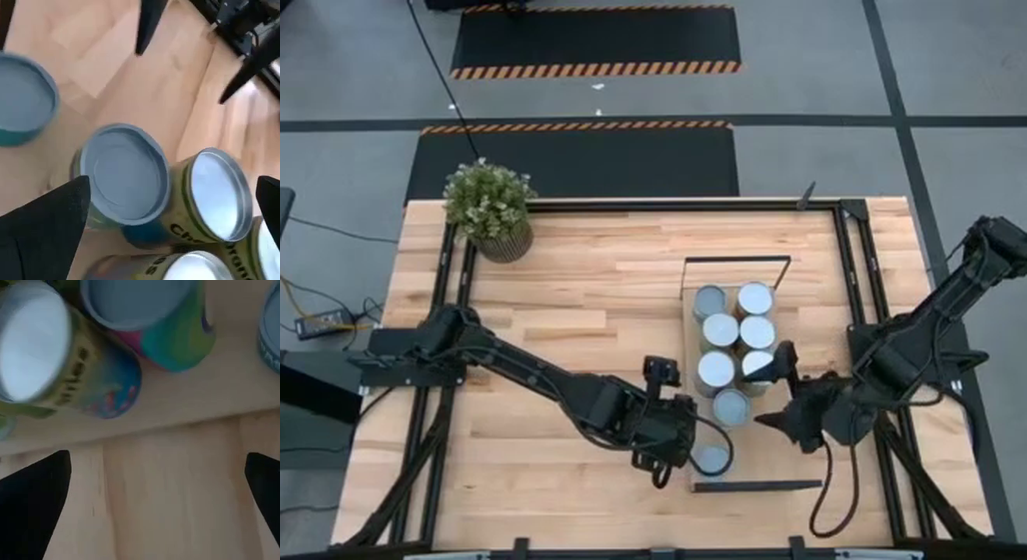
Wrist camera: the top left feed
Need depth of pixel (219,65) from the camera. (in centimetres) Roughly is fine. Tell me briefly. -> Somewhere near 55 cm.
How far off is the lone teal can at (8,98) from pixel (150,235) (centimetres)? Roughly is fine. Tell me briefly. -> About 15 cm, straight-line.
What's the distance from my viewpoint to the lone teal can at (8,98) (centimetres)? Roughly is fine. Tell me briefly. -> Maybe 19 cm.
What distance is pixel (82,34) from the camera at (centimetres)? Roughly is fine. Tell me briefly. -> Around 35 cm.
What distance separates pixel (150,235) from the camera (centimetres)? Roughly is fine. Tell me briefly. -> It's about 20 cm away.
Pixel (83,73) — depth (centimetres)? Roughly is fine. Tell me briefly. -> 33 cm.
